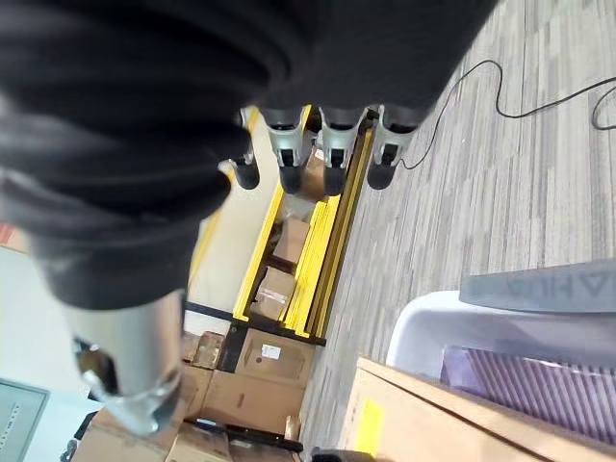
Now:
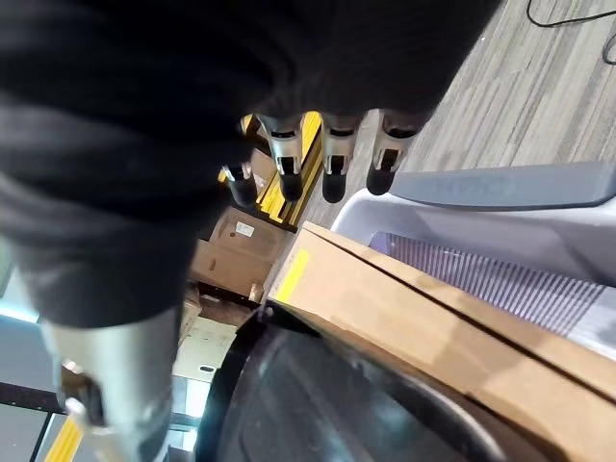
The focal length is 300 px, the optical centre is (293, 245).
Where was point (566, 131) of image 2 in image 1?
[589, 196]
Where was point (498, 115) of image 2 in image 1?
[507, 196]
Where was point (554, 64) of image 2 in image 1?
[545, 142]
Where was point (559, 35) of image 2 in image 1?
[538, 119]
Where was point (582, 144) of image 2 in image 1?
[614, 205]
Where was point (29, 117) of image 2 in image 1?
on the gripper
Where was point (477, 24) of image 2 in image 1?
on the gripper
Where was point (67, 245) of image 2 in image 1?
on the gripper
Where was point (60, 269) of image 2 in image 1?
on the gripper
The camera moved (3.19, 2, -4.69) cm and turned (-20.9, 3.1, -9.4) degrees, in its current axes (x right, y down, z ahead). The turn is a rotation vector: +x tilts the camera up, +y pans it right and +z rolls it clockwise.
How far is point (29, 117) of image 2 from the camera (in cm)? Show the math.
Match in image 1: it moves with the camera, so can't triangulate
Depth ≈ 5.8 cm
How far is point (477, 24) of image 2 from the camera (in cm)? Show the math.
Match in image 1: it moves with the camera, so can't triangulate
Depth ≈ 7.0 cm
